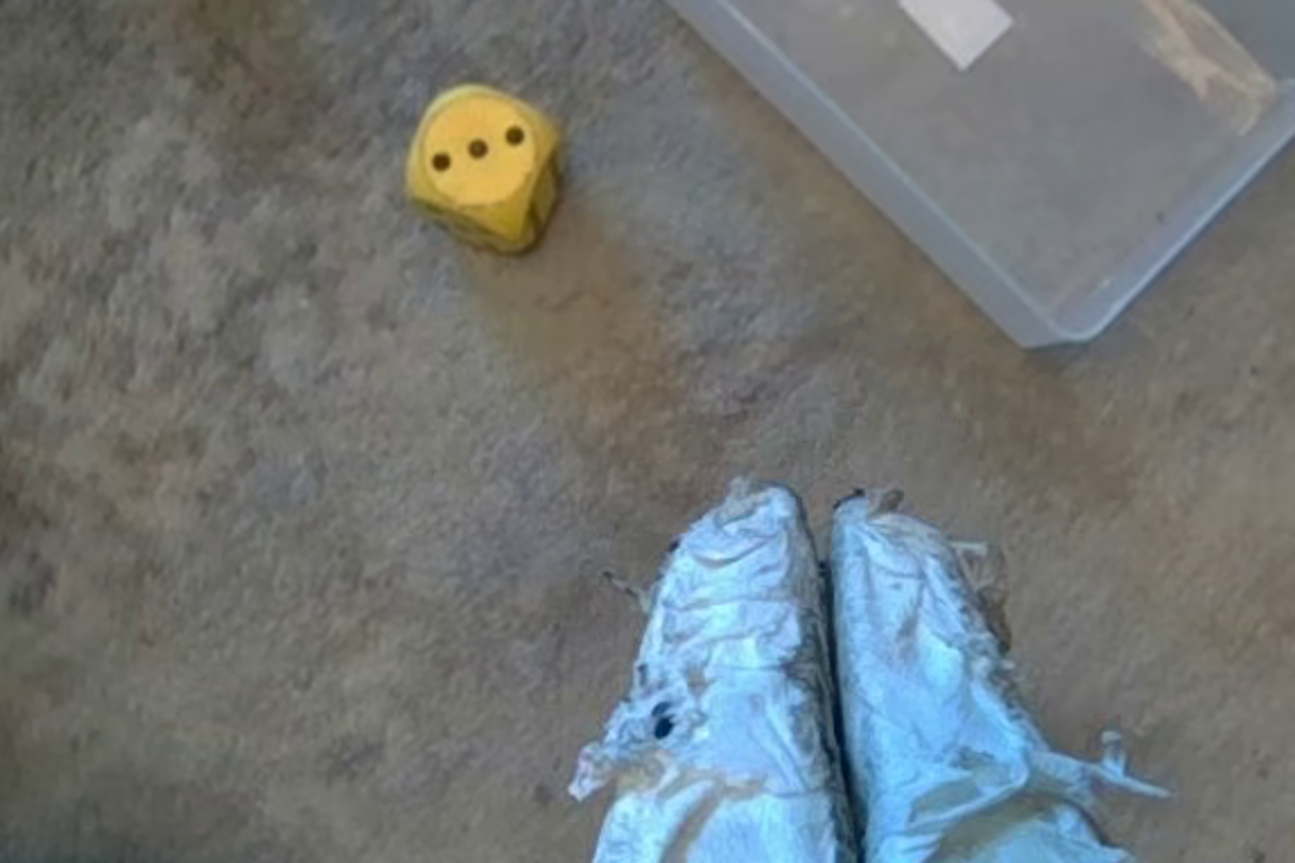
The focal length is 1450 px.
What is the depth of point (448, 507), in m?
0.607
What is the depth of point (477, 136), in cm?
56.0
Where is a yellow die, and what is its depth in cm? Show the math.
Position in the image: (491, 145)
Endpoints: (414, 138), (556, 196)
Span in pixels = √((556 - 414)² + (196 - 138)²) = 153 px
Real span ≈ 5.9 cm
Distance from the camera = focal length · real span / span in pixels = 1450 · 5.9 / 153 = 55.9 cm
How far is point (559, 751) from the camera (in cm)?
60.9
